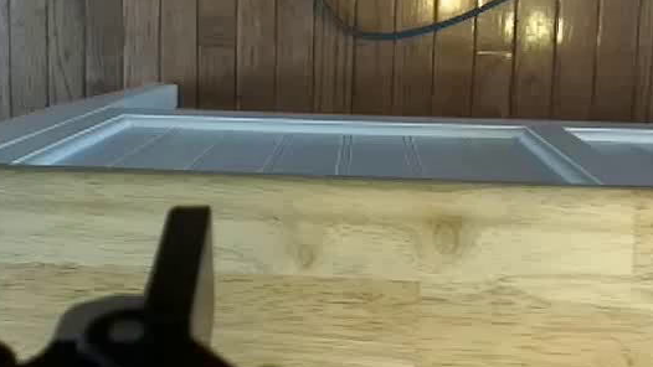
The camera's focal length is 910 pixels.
Tell me the distance between the camera and pixel [175, 252].
A. 13.8 cm
B. 27.5 cm
C. 6.9 cm
D. 54.8 cm

A. 13.8 cm

If I'm looking through this camera, how far away is pixel [109, 181]?
A. 44.7 cm
B. 326.2 cm
C. 168.2 cm
D. 86.7 cm

A. 44.7 cm

Find the depth of pixel [54, 16].
A. 231.3 cm
B. 138.7 cm
C. 49.9 cm
D. 83.2 cm

B. 138.7 cm

What distance separates pixel [497, 295] from the camera?
A. 44.3 cm
B. 85.9 cm

A. 44.3 cm

Could you estimate how far pixel [488, 191] is from the camera?
A. 23.1 cm
B. 82.8 cm
C. 157.0 cm
D. 43.7 cm

D. 43.7 cm

Estimate the camera's range to pixel [385, 35].
A. 87.2 cm
B. 55.7 cm
C. 35.6 cm
D. 136.6 cm

D. 136.6 cm

